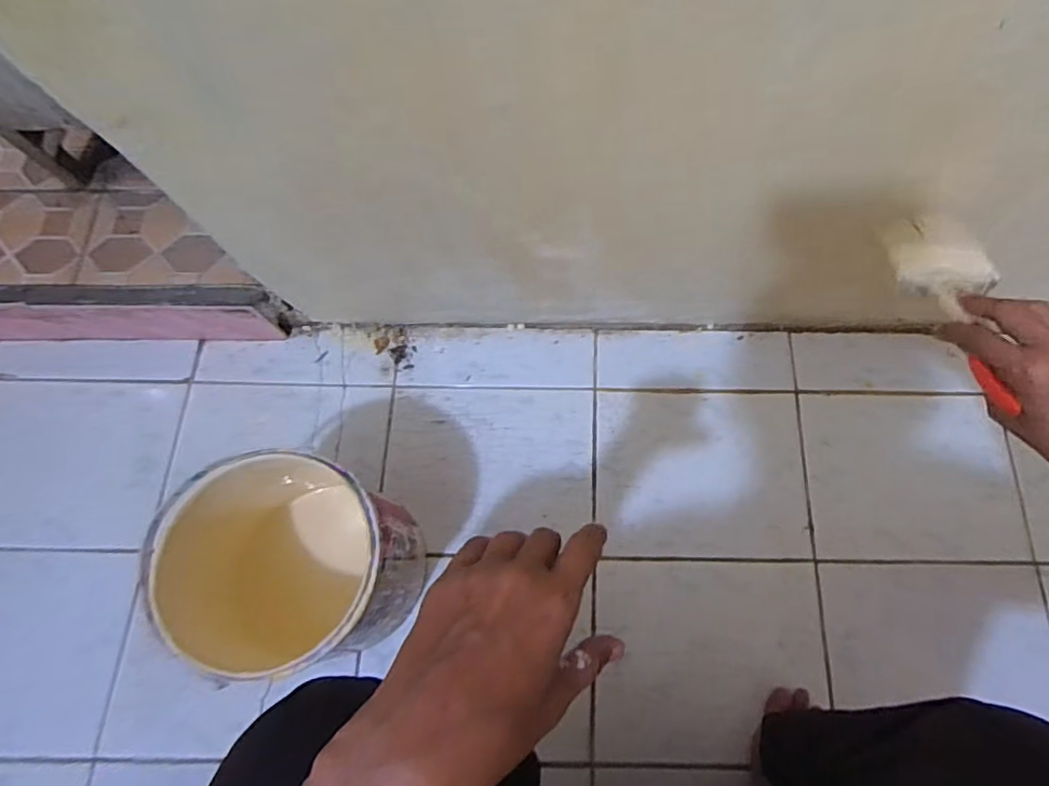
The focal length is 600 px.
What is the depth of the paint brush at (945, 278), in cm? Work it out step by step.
Opposite edges: (886, 228), (1022, 410)
Actual span across the line of sight ≈ 17.3 cm
Apparent span = √((1022 − 886)² + (410 − 228)²) = 227 px
Distance from the camera = focal length × actual span / apparent span = 600 × 17.3 / 227 = 45.7 cm
